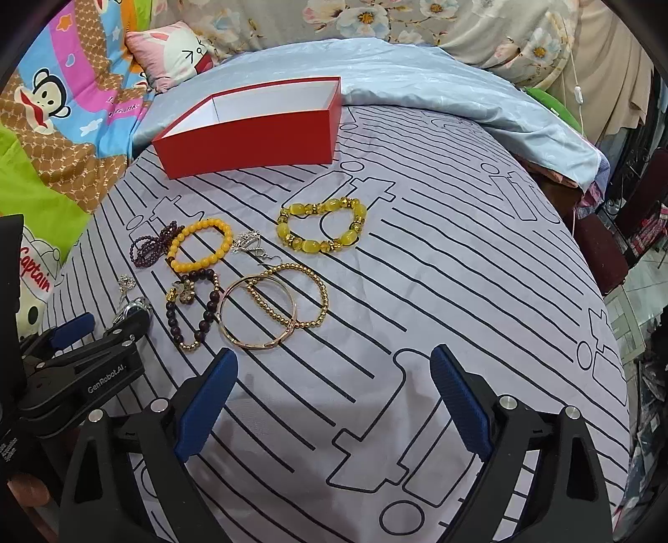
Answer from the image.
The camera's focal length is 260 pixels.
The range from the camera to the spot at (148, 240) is 22.1 centimeters.
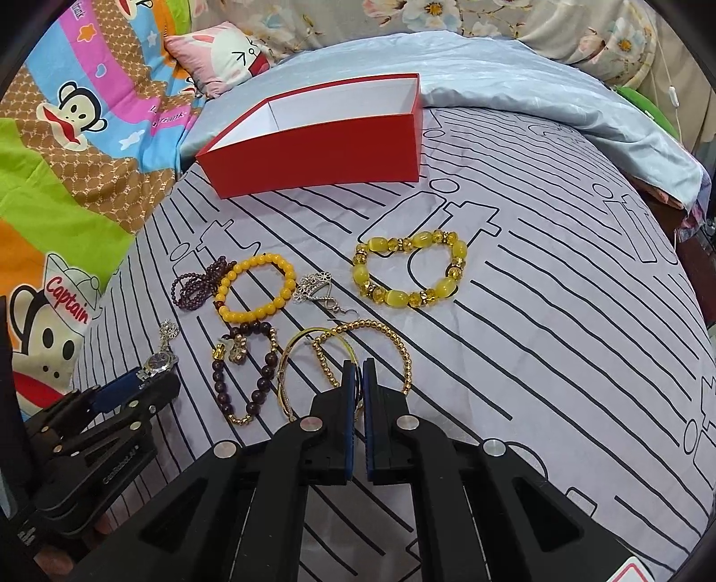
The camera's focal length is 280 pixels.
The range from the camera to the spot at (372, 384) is 10.1 centimeters.
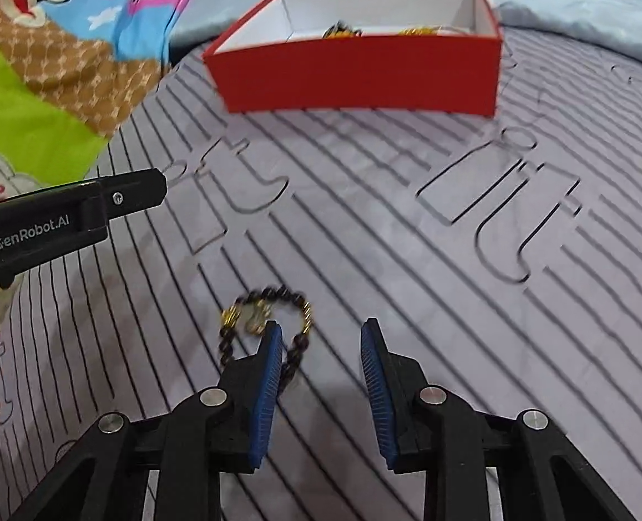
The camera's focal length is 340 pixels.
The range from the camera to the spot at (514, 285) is 15.5 centimeters.
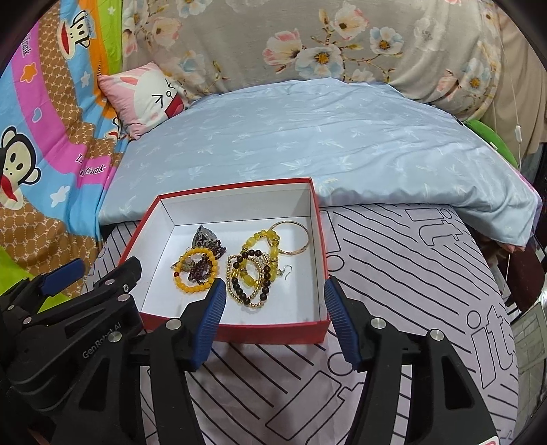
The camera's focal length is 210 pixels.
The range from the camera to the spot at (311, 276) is 23.7 centimeters.
